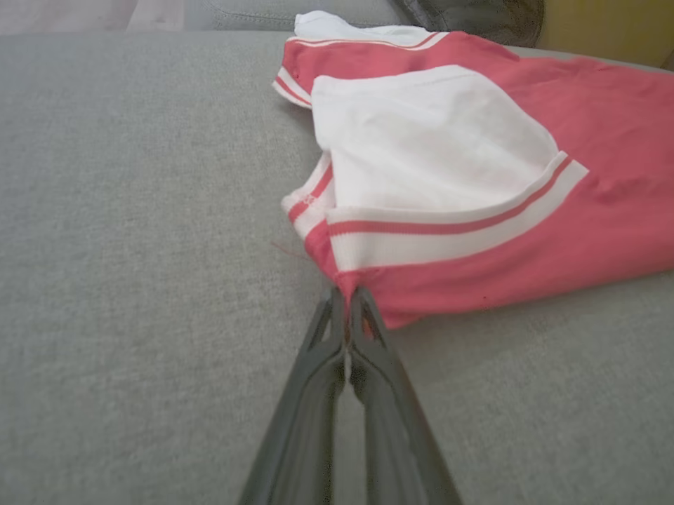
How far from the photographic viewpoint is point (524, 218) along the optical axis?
149 millimetres

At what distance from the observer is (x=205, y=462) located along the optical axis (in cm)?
10.2

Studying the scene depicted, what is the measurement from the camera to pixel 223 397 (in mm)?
112

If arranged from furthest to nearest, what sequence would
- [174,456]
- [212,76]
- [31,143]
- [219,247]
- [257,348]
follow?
1. [212,76]
2. [31,143]
3. [219,247]
4. [257,348]
5. [174,456]

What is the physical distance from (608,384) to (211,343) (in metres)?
0.157

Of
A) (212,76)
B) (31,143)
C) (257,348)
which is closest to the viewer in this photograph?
(257,348)

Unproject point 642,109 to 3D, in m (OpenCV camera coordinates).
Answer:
(0.235, -0.111, 0.247)

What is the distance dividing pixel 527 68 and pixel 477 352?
0.884ft

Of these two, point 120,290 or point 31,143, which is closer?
point 120,290

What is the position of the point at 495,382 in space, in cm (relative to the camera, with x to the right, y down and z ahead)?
(6.0, 4.9, 12.9)

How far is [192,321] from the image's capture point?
0.125m

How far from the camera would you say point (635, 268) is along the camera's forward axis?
0.524 feet

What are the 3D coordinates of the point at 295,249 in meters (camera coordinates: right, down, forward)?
(-0.018, -0.001, 0.148)

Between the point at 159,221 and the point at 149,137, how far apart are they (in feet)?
0.208

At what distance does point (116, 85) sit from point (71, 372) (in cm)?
18.8

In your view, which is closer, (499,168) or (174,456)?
(174,456)

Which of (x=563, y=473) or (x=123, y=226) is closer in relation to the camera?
(x=563, y=473)

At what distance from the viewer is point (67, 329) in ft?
0.386

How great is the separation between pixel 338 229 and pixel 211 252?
0.062 m

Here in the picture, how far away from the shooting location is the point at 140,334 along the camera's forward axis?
120 millimetres

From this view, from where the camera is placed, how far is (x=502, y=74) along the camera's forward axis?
26.8cm

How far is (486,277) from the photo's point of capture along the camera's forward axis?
13.3cm

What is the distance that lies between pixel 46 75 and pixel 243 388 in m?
0.253
